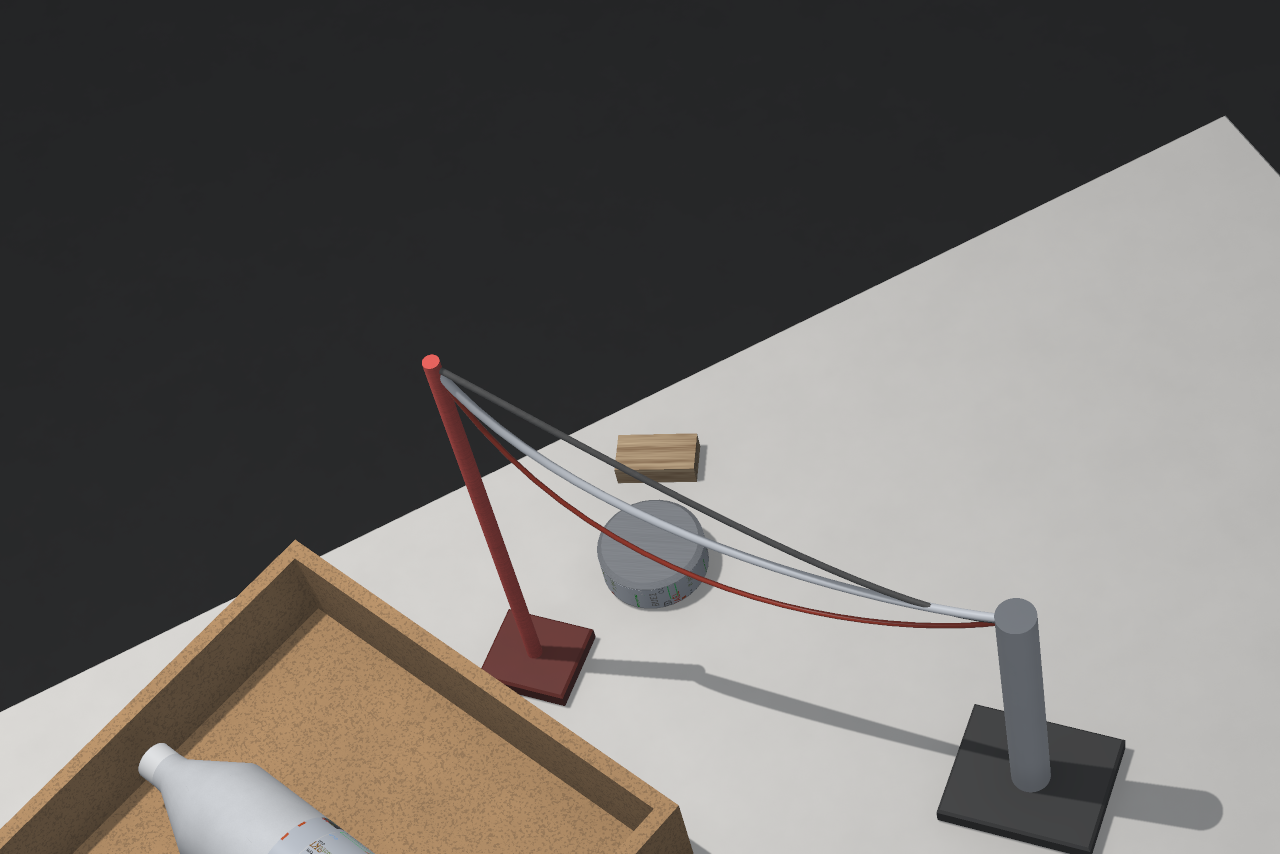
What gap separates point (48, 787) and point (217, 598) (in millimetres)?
1274

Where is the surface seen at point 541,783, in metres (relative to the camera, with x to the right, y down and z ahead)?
(-0.074, 0.269, 2.073)

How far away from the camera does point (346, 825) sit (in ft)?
6.82

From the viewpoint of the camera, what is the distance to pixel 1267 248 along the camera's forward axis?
2269mm

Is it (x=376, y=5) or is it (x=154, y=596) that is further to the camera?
(x=376, y=5)

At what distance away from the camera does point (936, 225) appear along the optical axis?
11.465 feet

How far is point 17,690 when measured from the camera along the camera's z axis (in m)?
3.29

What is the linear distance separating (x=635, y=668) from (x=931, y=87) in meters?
1.69

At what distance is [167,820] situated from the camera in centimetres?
210.7

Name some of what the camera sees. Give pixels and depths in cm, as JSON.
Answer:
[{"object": "can", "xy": [643, 573], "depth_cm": 213.3}]

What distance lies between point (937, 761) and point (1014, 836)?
3.44 inches

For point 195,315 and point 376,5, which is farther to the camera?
point 376,5

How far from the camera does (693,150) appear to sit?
3.64 meters

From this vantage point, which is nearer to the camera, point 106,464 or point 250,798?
point 250,798

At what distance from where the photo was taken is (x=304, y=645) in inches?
85.96

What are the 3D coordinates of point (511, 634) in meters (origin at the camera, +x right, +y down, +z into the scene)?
(-0.100, 0.162, 2.144)

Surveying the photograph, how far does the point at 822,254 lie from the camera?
137.64 inches

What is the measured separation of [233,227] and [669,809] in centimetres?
189.7
